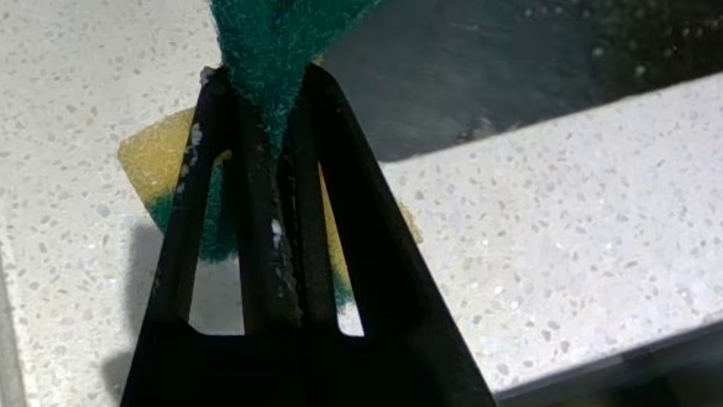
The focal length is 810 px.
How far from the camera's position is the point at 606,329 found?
1.155 feet

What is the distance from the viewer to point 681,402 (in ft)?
3.549

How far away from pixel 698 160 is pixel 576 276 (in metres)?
0.084

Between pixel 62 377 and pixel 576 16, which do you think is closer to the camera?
pixel 62 377

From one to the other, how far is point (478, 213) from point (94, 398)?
177 mm

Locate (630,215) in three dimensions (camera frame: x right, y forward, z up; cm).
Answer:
(11.1, 37.5, -0.4)

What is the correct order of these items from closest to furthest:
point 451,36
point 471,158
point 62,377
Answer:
point 62,377
point 471,158
point 451,36

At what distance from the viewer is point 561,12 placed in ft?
2.321

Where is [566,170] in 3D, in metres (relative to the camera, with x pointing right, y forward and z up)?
(0.087, 0.379, 0.016)

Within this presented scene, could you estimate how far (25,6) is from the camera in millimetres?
370

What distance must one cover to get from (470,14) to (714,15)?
0.673 feet

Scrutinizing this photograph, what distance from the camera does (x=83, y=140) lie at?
13.79 inches

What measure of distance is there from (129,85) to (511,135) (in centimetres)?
17.6

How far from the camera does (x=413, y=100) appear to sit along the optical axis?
63.7cm

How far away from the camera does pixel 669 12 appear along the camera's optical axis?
72.5 centimetres

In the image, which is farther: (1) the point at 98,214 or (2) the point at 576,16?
(2) the point at 576,16

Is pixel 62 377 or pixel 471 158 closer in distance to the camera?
pixel 62 377

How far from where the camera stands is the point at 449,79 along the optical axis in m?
0.654

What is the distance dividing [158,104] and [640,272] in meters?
0.217

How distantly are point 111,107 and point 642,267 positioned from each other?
9.33 inches

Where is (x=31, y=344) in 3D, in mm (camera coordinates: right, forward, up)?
(-131, 311, -57)

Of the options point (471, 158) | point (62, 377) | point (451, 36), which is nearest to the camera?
point (62, 377)

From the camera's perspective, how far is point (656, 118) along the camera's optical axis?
39.6cm
